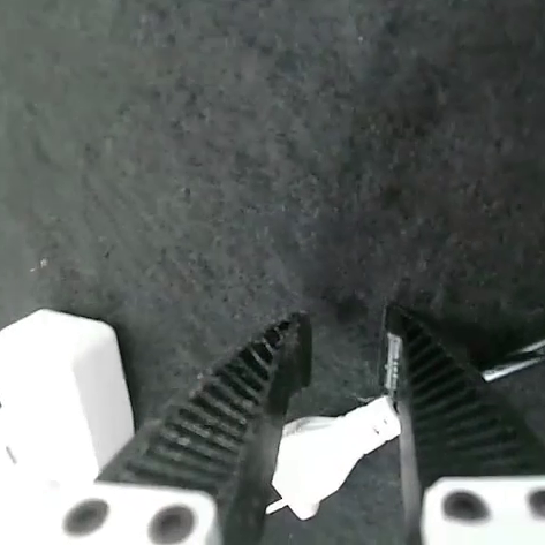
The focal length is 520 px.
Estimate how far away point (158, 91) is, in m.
0.127
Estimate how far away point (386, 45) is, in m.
0.103
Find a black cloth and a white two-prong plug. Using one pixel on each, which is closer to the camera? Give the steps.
Black cloth: pixel (334, 129), depth ≈ 11.3 cm
White two-prong plug: pixel (327, 447), depth ≈ 13.4 cm
Depths: 11.3 < 13.4
Closer: black cloth
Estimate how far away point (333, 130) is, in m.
0.113
